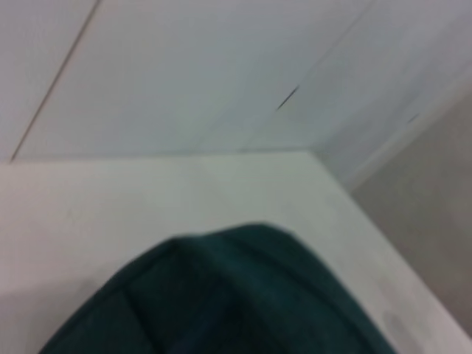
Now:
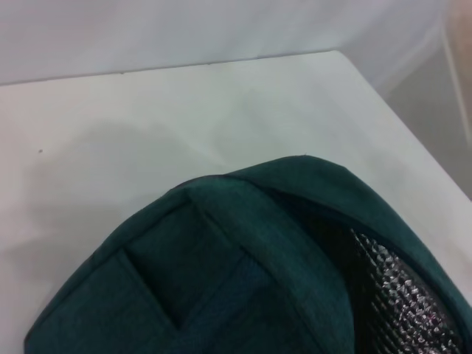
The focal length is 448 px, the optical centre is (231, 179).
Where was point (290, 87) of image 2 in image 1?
[271, 174]
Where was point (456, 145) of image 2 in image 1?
[418, 239]
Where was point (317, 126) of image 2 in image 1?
[293, 208]
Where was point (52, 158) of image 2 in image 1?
[80, 217]
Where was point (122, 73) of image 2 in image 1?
[136, 152]
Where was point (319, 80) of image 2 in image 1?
[296, 170]
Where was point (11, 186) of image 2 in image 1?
[48, 236]
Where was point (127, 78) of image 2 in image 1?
[140, 157]
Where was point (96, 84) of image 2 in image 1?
[116, 160]
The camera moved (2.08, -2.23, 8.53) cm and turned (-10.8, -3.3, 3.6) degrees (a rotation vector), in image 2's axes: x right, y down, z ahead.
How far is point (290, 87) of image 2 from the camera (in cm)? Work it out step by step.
In image 1: (271, 174)
Lens distortion: small
With the camera's turn undone = (271, 174) rotated by (10.8, 3.3, -3.6) degrees = (295, 85)
Shift in x = 295 - 290 = 5 px, too small to triangulate
Depth by eye: about 63.1 cm
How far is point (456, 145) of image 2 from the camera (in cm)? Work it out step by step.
In image 1: (418, 239)
Lens distortion: small
With the camera's turn undone = (418, 239) rotated by (10.8, 3.3, -3.6) degrees = (449, 142)
Shift in x = 449 - 456 = -7 px, too small to triangulate
Depth by eye: about 132.8 cm
